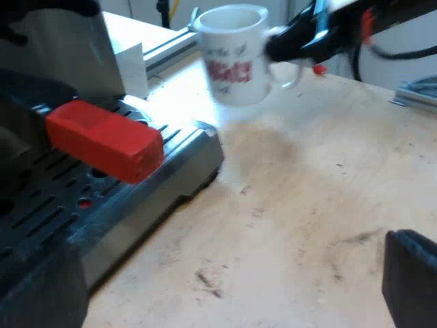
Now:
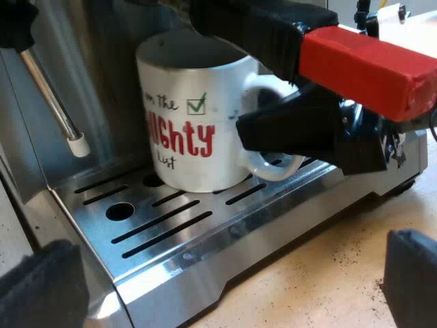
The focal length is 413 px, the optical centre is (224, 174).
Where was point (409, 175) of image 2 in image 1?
[210, 170]
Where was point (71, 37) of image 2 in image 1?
out of view
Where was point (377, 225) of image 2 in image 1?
[192, 221]
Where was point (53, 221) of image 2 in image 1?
out of view
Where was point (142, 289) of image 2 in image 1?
out of view
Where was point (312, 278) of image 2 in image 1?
[140, 287]
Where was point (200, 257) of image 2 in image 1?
hidden
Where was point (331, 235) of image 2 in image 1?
[154, 241]
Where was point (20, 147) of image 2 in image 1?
out of view
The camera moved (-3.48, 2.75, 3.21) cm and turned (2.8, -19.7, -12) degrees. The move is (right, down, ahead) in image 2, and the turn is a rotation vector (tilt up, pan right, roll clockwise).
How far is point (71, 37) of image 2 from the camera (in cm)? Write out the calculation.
Match in image 1: out of view, so can't triangulate
Depth by eye ~ 26.9 cm
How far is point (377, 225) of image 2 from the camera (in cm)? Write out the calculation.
Match in image 1: (192, 221)
Lens distortion: small
With the camera's turn undone = (192, 221) rotated by (-2.8, 19.7, 12) degrees = (324, 251)
Disparity in x = 324 - 377 = -53 px
Pixels from centre = 324 - 224 = 100 px
Depth = (focal length * move right - pixels from centre * move ahead) / disparity = (413 * (-3.48) - 100 * 3.21) / (-53) = (-1437.24 - 321) / (-53) = -1758.24 / (-53) = 33.2 cm
